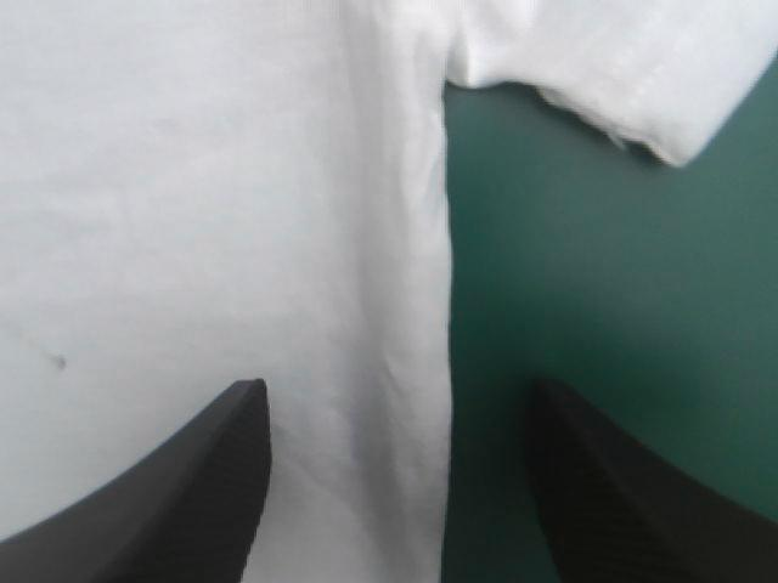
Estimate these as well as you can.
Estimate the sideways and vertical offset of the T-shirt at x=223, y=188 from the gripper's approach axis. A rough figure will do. Left 3 centimetres, then up 4 centimetres
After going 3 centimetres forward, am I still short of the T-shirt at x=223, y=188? No
